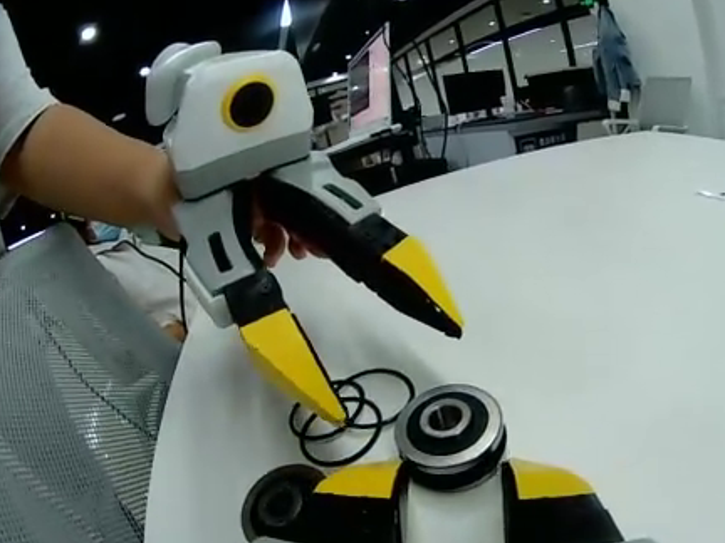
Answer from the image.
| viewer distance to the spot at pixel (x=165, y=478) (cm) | 15.9 |
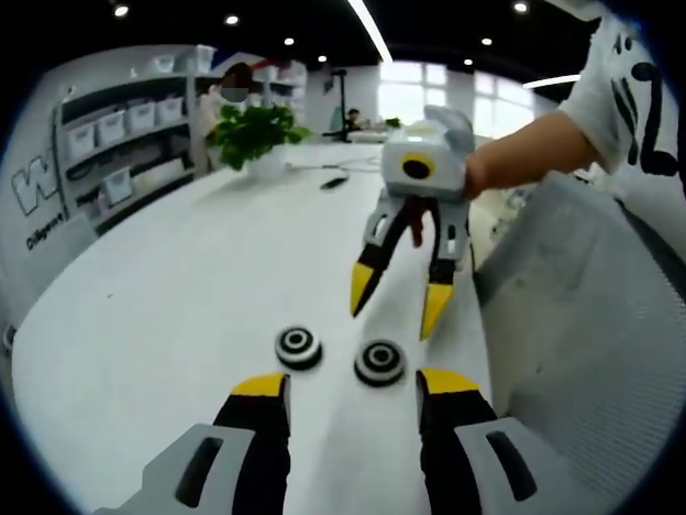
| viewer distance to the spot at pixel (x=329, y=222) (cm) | 45.0 |
